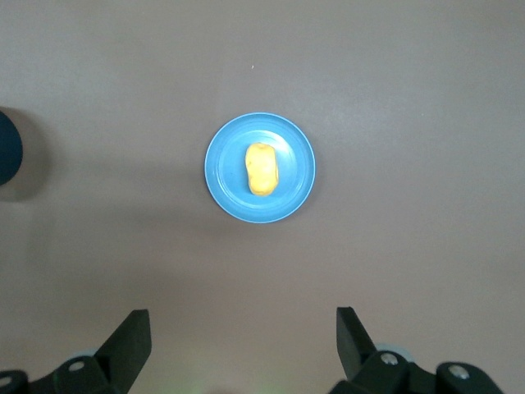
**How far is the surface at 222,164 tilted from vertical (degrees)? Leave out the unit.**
75

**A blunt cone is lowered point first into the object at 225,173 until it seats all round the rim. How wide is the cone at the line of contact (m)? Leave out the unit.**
0.182

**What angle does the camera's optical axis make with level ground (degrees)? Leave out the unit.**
80

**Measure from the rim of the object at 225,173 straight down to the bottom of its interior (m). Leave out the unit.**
0.014

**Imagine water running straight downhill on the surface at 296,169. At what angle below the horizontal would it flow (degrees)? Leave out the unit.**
11

